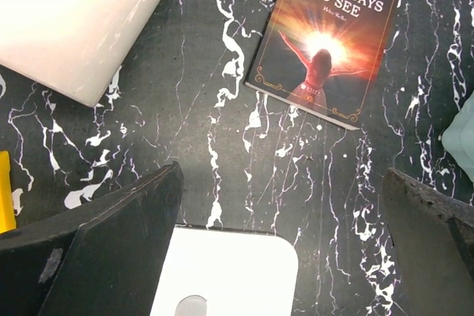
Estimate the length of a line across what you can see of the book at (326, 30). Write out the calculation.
Actual size ~ 14.3 cm
Edges: (273, 10), (382, 52)
Size in the image = sqrt((382 - 273)**2 + (52 - 10)**2) = 117 px
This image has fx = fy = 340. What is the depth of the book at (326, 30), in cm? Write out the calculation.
Depth = focal length * actual size / size in the image = 340 * 14.3 / 117 = 41.6 cm
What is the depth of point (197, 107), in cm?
35.4
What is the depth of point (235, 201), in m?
0.364
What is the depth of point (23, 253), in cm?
6.0
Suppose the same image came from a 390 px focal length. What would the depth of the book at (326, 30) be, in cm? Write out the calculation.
Depth = focal length * actual size / size in the image = 390 * 14.3 / 117 = 47.7 cm
